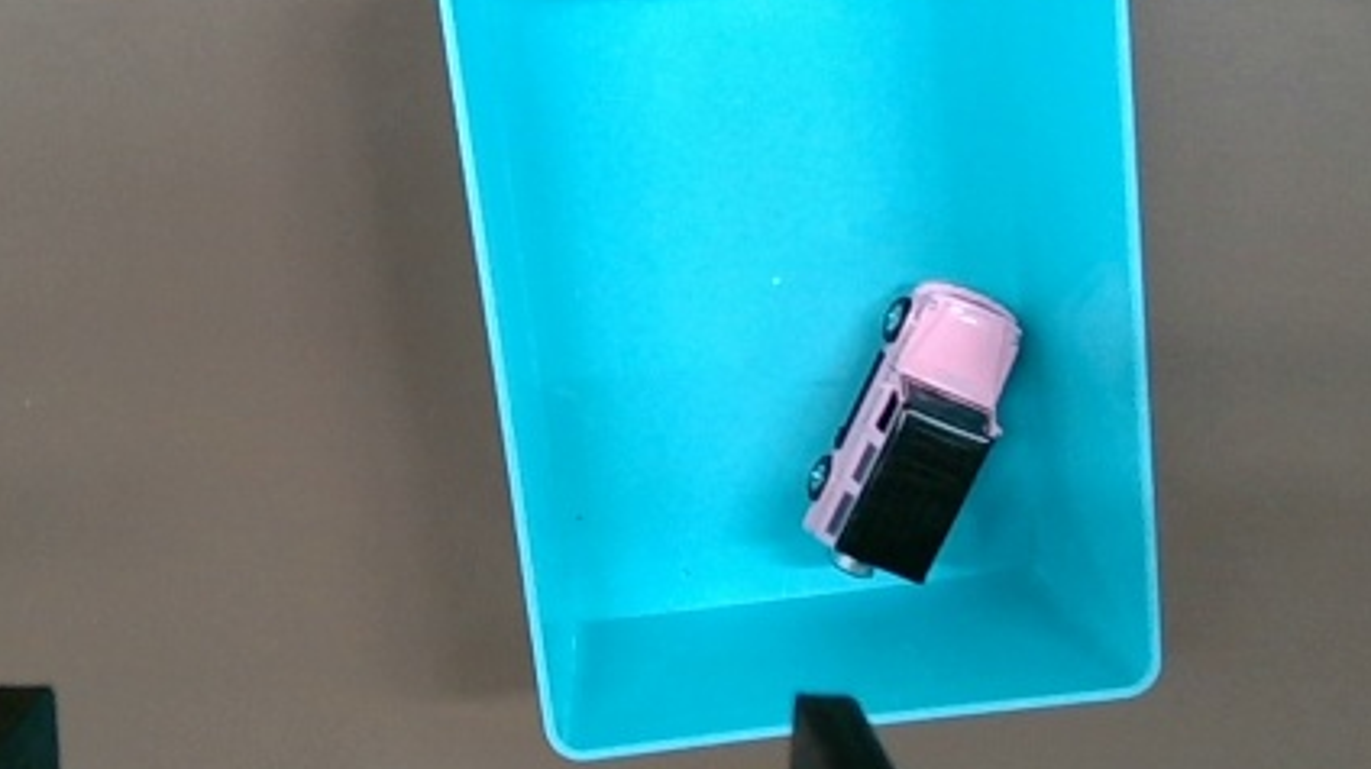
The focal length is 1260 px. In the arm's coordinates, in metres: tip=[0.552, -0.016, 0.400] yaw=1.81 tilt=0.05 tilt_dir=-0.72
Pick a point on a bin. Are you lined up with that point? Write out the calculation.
Bin: pixel (506, 334)
Where the gripper would land: (517, 283)
Offset right in the picture ≈ -0.003 m
Offset up in the picture ≈ -0.012 m
Picture right, in the arm's axes = (cos(yaw), sin(yaw)) = (cos(1.81), sin(1.81)) = (-0.237, 0.972)
Picture up, in the arm's axes = (-sin(yaw), cos(yaw)) = (-0.972, -0.237)
Move = offset right · picture right + offset up · picture up = -0.003 · (-0.237, 0.972) + (-0.012) · (-0.972, -0.237) = (0.012, 0.000) m
New position = tip + move = (0.552, -0.016) + (0.012, 0.000) = (0.564, -0.016) m
Distance to move = √(0.012² + 0.000²) = 0.012 m
Lined up (within 0.02 m)? 0.012 < 0.02, so yes
